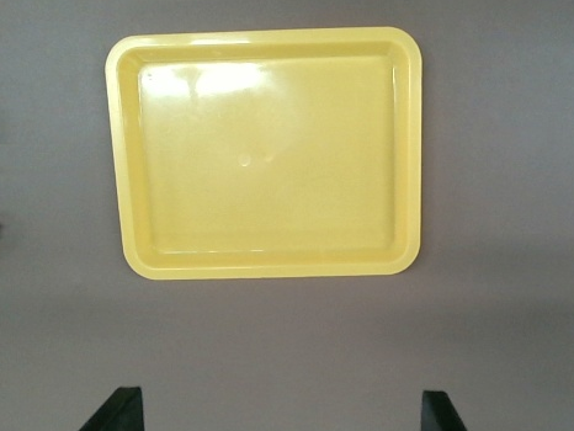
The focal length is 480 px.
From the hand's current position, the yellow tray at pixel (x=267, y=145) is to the left.
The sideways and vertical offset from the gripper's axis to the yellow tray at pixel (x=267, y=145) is 4.3 centimeters to the left and 10.7 centimeters up.
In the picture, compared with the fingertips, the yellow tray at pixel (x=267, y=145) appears higher.
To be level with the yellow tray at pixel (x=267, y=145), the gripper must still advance 39.3 centimeters.
